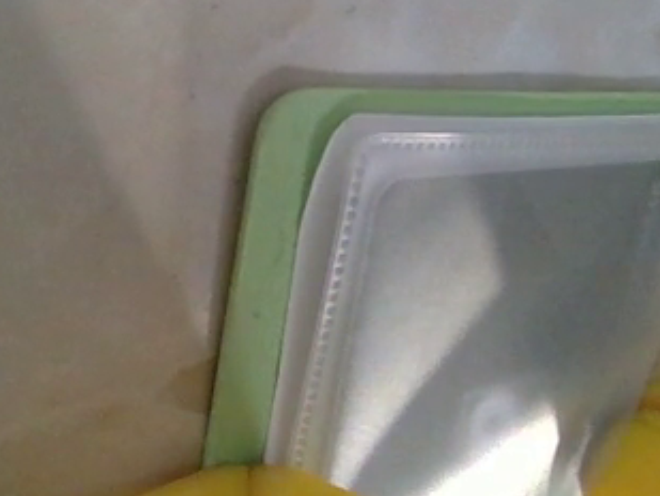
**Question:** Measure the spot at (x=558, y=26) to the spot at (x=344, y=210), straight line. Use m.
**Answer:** The distance separating the spot at (x=558, y=26) and the spot at (x=344, y=210) is roughly 0.036m.

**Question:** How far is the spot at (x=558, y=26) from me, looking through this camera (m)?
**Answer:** The scene depth at the spot at (x=558, y=26) is 0.099m.

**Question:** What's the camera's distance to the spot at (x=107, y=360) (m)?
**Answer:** Along the camera's viewing axis, the spot at (x=107, y=360) is 0.078m out.

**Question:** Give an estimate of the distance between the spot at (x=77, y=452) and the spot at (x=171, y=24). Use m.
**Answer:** Going straight from the spot at (x=77, y=452) to the spot at (x=171, y=24) covers 0.041m.

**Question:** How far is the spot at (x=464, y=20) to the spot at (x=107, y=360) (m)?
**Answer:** The distance from the spot at (x=464, y=20) to the spot at (x=107, y=360) is 0.050m.

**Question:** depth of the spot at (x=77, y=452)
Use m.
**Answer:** The camera sees the spot at (x=77, y=452) at a depth of 0.080m.

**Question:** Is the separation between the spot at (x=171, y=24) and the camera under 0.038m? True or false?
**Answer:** False.

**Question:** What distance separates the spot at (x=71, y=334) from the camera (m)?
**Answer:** The distance from the camera to the spot at (x=71, y=334) is 0.074m.

